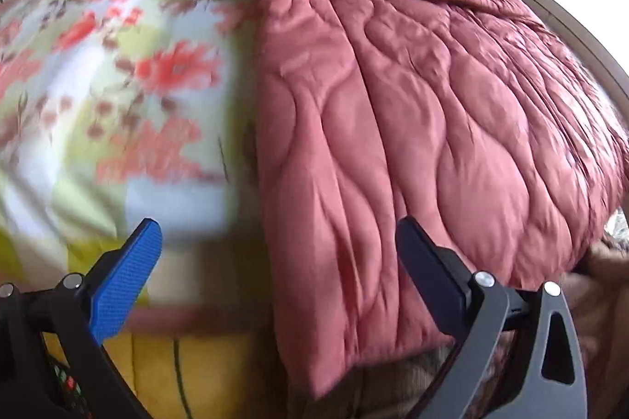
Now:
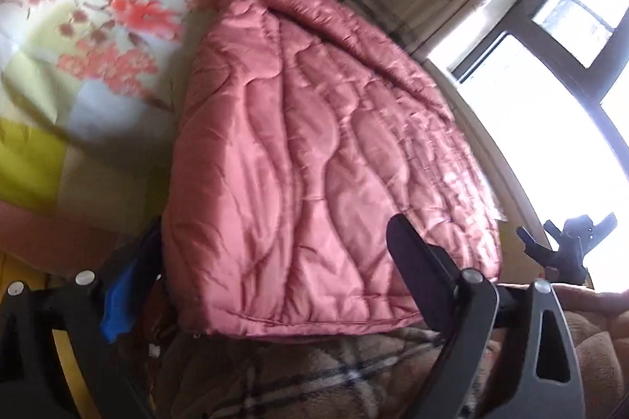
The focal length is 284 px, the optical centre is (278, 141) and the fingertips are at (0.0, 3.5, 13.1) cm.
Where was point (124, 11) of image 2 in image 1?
[150, 74]
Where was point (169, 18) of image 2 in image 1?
[202, 56]
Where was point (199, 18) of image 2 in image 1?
[237, 38]
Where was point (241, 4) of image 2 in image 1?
out of view
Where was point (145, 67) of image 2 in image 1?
[187, 135]
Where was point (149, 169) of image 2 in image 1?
[227, 243]
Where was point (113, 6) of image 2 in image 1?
[137, 75]
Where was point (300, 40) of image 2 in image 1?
[361, 8]
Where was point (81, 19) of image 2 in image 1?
[106, 110]
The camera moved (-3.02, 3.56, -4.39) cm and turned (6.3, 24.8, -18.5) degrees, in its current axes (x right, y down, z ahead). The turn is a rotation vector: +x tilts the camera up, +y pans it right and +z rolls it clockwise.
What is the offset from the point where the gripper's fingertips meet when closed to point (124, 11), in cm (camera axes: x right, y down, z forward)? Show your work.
Same point in image 1: (150, 74)
Lens distortion: too large to triangulate
Estimated depth ≈ 20.0 cm
Right of the camera ≈ -13.3 cm
Down from the camera ≈ -11.2 cm
From the fingertips = (right, down, depth) − fingertips = (-13.3, -11.2, 20.0) − (0.0, 3.5, 13.1) = (-13.3, -14.7, 6.9) cm
Would the fingertips close on that exact spot? no
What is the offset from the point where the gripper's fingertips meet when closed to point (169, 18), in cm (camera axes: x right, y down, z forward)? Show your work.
Same point in image 1: (202, 56)
Lens distortion: too large to triangulate
Estimated depth ≈ 23.6 cm
Right of the camera ≈ -10.3 cm
Down from the camera ≈ -11.6 cm
From the fingertips = (right, down, depth) − fingertips = (-10.3, -11.6, 23.6) − (0.0, 3.5, 13.1) = (-10.3, -15.1, 10.5) cm
Would the fingertips close on that exact spot? no
